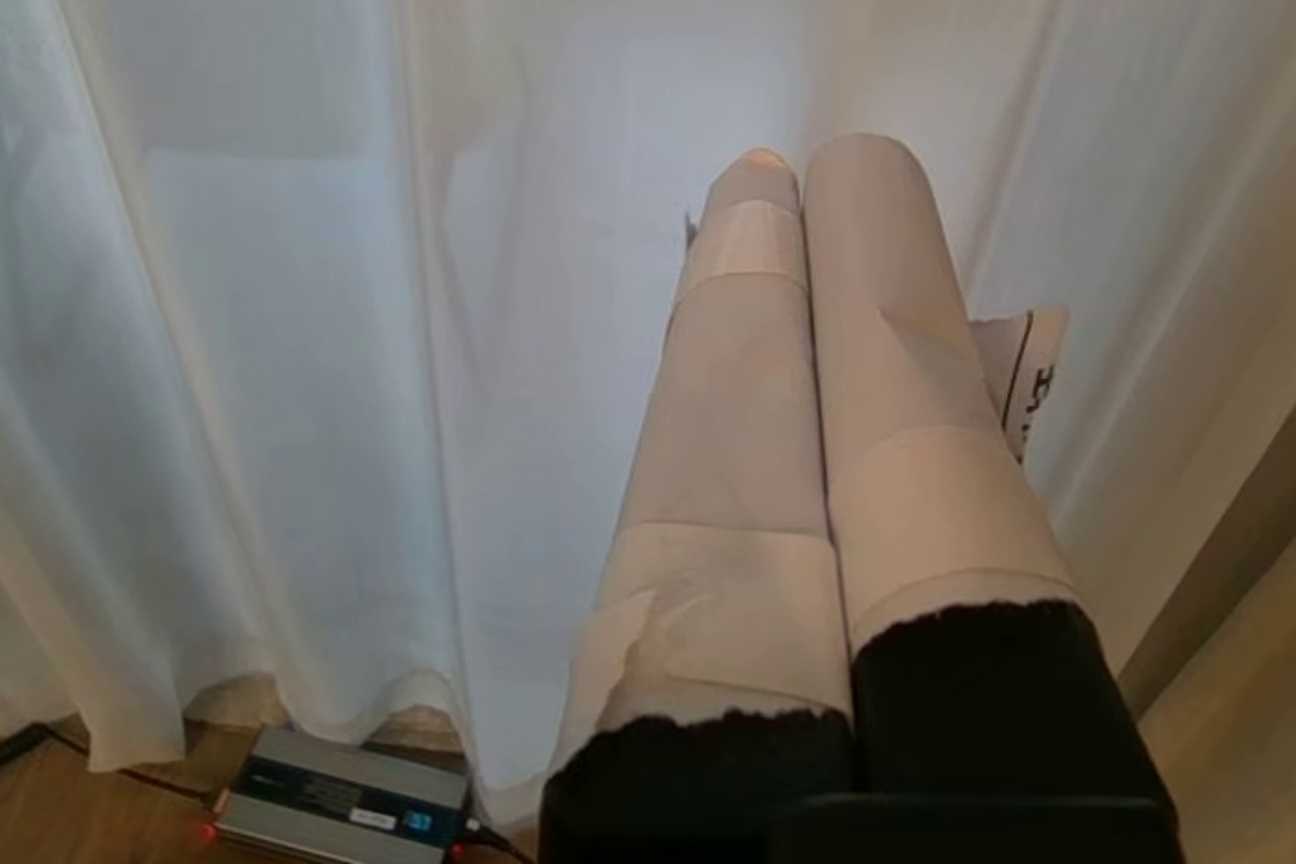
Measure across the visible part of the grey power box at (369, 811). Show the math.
Physical size: about 22.3 cm
Endpoints: (234, 778), (462, 835)
Apparent size = sqrt((462 - 234)^2 + (835 - 778)^2) = 235 px
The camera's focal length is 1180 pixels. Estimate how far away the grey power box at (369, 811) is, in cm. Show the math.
Depth = focal length * physical size / apparent size = 1180 * 22.3 / 235 = 112.0 cm
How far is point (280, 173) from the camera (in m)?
0.668
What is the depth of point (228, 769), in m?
1.132
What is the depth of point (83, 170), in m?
0.676
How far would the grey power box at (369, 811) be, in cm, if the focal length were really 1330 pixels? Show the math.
Depth = focal length * physical size / apparent size = 1330 * 22.3 / 235 = 126.2 cm
